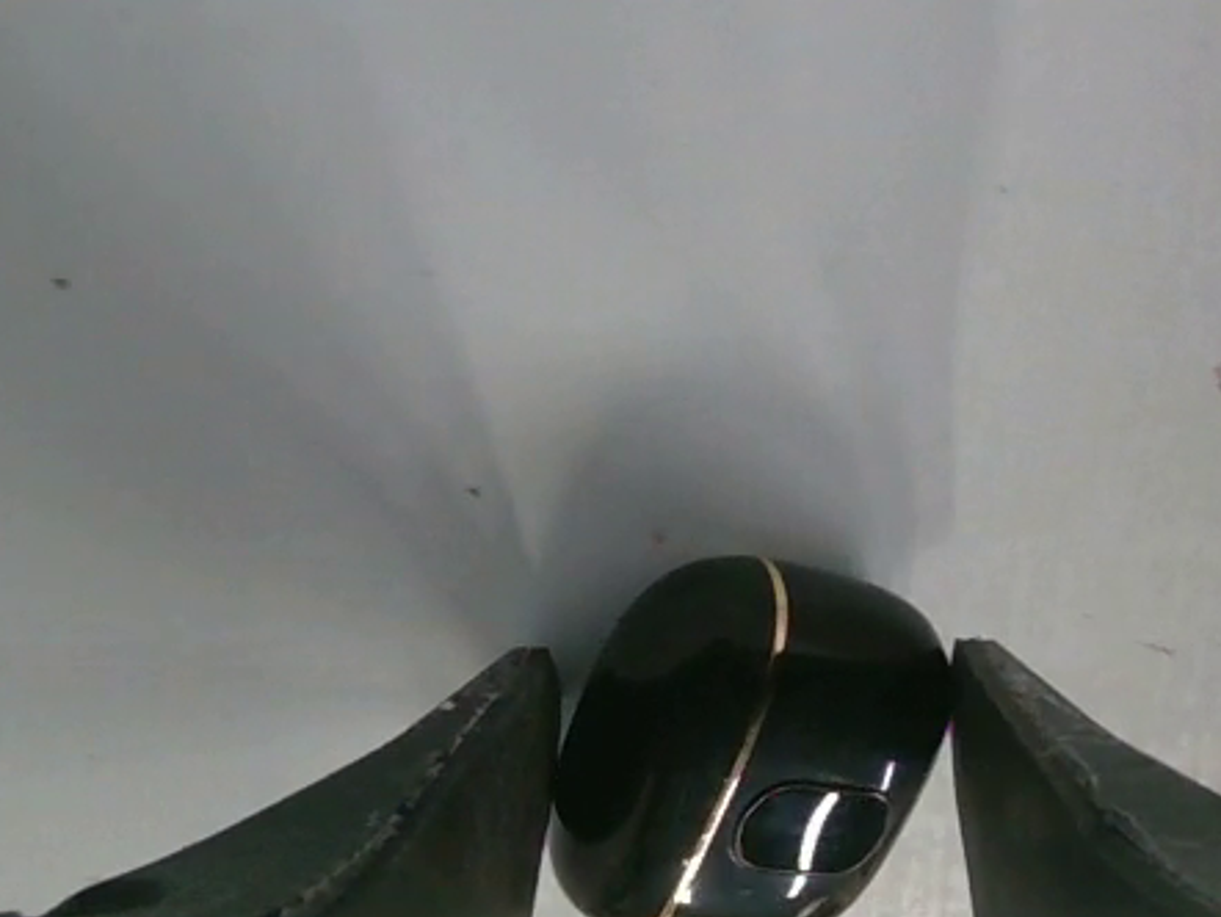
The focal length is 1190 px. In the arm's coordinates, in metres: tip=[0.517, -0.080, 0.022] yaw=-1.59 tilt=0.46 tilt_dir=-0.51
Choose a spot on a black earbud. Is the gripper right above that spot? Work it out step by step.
Black earbud: at (761, 716)
Where the gripper would land: (752, 664)
Offset right in the image ≈ -0.002 m
Offset up in the image ≈ 0.005 m (measured in the arm's xy plane; from this camera angle, the point appears below the landing spot)
Image right, in the arm's axes = (cos(yaw), sin(yaw)) = (cos(-1.59), sin(-1.59)) = (-0.019, -1.000)
Image up, in the arm's axes = (-sin(yaw), cos(yaw)) = (1.000, -0.019)
Move = offset right * image right + offset up * image up = -0.002 * (-0.019, -1.000) + 0.005 * (1.000, -0.019) = (0.005, 0.002) m
Target = tip + move = (0.517, -0.080) + (0.005, 0.002) = (0.522, -0.078) m
Length of the move = sqrt(0.005^2 + 0.002^2) = 0.005 m
Lined up (within 0.02 m)? 0.005 < 0.02, so yes
